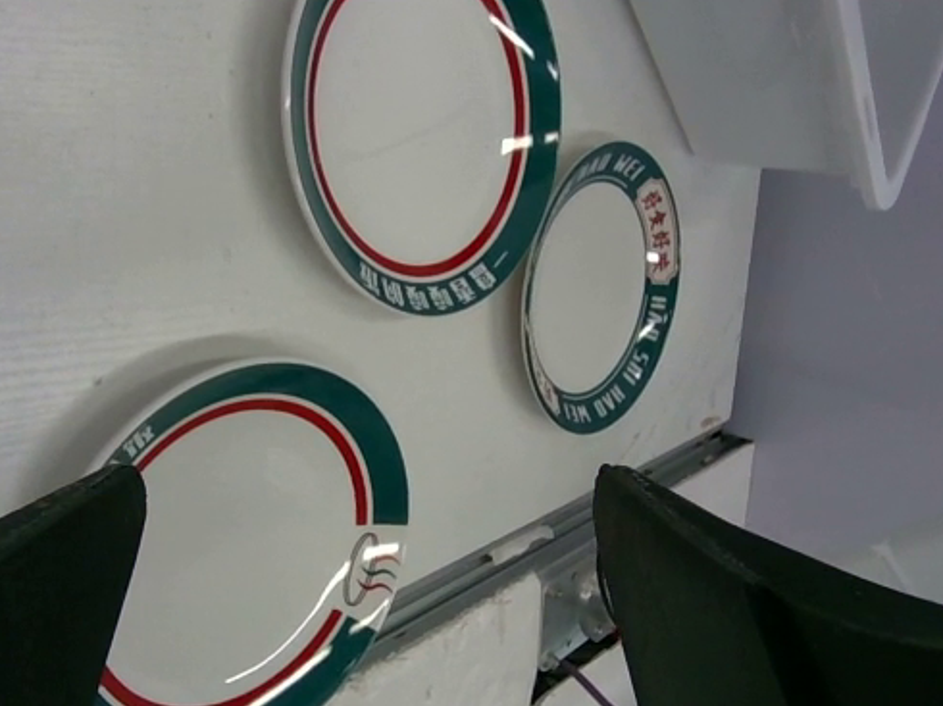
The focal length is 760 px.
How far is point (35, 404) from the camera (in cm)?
27.8
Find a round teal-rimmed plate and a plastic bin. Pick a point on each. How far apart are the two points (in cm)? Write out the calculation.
Round teal-rimmed plate: at (603, 285), depth ≈ 54.1 cm
Plastic bin: at (799, 39), depth ≈ 43.0 cm
Offset in the image plane ≈ 15.2 cm
Depth offset = 54.1 - 43.0 = 11.1 cm
Distance = √(offset in the image plane² + depth offset²) = √(15.2² + 11.1²) = 18.8 cm
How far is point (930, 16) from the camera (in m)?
0.577
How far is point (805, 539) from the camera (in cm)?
80.2
